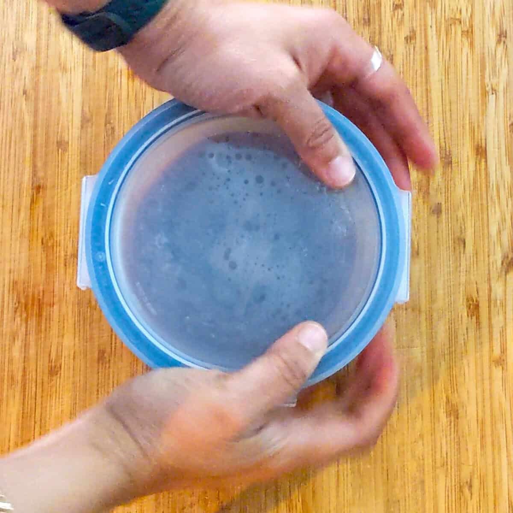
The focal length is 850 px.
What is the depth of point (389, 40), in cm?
50.1
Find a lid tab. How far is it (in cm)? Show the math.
Location: (81, 233)
Edges: (81, 288), (87, 176)
Span in the image = √((87 - 81)² + (288 - 176)²) = 112 px
Physical span ≈ 5.8 cm
Depth = focal length · physical span / span in the image = 850 · 5.8 / 112 = 44.0 cm
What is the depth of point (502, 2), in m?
0.500
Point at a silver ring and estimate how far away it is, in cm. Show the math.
Location: (374, 63)
Edges: (367, 78), (379, 51)
Span in the image = √((379 - 367)² + (78 - 51)²) = 30 px
Physical span ≈ 1.7 cm
Depth = focal length · physical span / span in the image = 850 · 1.7 / 30 = 48.2 cm
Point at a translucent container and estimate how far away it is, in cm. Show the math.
Location: (239, 241)
Edges: (83, 226), (408, 259)
Span in the image = √((408 - 83)² + (259 - 226)²) = 327 px
Physical span ≈ 17.2 cm
Depth = focal length · physical span / span in the image = 850 · 17.2 / 327 = 44.7 cm
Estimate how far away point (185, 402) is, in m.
0.407
